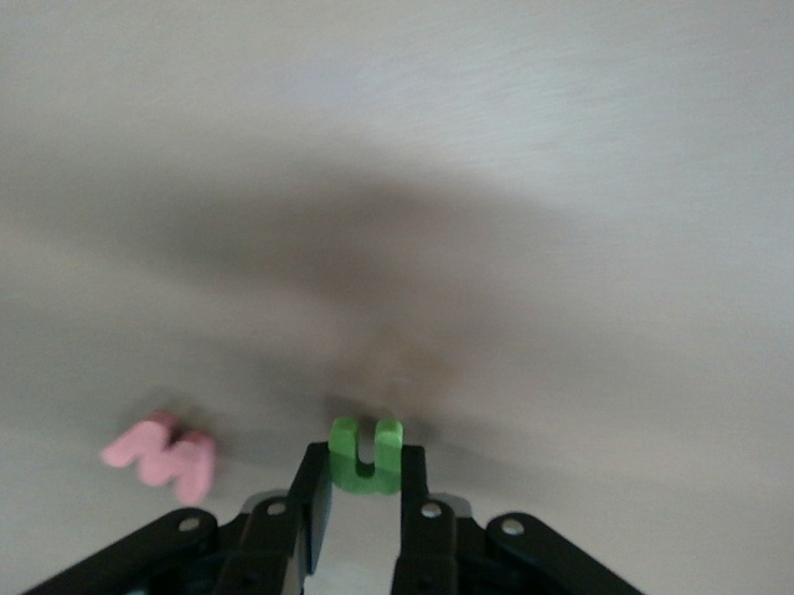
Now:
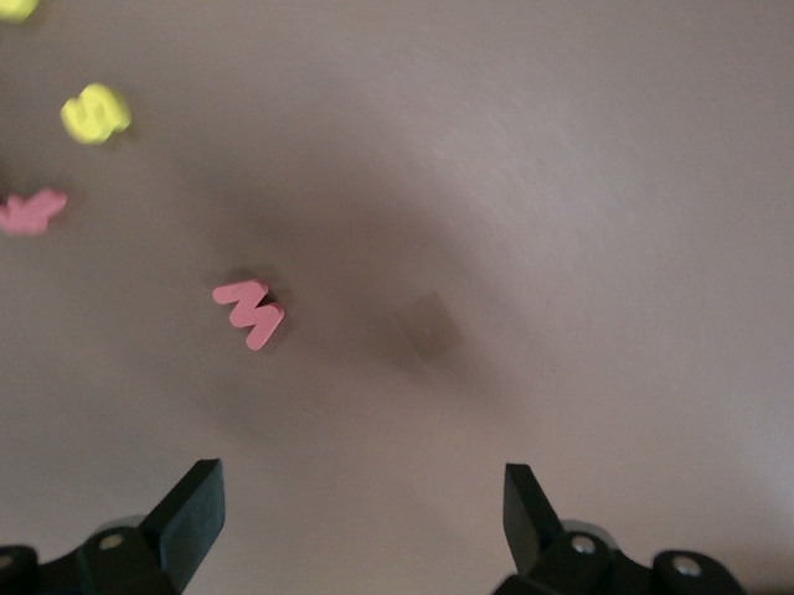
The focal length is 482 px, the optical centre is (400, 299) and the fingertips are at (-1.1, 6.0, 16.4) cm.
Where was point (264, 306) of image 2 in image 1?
[175, 445]
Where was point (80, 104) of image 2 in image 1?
out of view
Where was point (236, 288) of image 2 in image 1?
[127, 440]
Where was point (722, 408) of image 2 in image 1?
out of view
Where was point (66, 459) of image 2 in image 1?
out of view
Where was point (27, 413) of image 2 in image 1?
out of view
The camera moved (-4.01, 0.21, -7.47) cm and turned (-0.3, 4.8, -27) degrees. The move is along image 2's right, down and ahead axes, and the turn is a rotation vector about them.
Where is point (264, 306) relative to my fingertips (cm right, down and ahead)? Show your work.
Same point in image 1: (175, 445)
Lens distortion: small
Without the rotation = (175, 445) rotated by (0.3, -4.8, 27) degrees = (81, 316)
Shift in x = 81 - 264 = -183 px
Pixels from centre = 81 - 400 = -319 px
Depth = (focal length * move right - pixels from centre * move ahead) / shift = (482 * (-4.01) - (-319) * (-7.47)) / (-183) = (-1932.82 - 2382.93) / (-183) = -4315.75 / (-183) = 23.6 cm
Right of the camera = (x - centre x) * depth / focal length = (264 - 400) * 23.6 / 482 = -6.7 cm
Down from the camera = (y - centre y) * depth / focal length = (306 - 299) * 23.6 / 482 = 0.3 cm
Offset = (right, down, depth) - fingertips = (-6.7, 0.3, 23.6) - (-1.1, 6.0, 16.4) = (-5.6, -5.7, 7.2) cm
Between the fingers? no
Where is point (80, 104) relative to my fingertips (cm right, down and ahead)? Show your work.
Same point in image 1: out of view, so can't triangulate
Depth ~ 21.3 cm
Right of the camera ~ -14.3 cm
Down from the camera ~ -8.7 cm
Offset = (right, down, depth) - fingertips = (-14.3, -8.7, 21.3) - (-1.1, 6.0, 16.4) = (-13.2, -14.7, 4.9) cm
Between the fingers? no
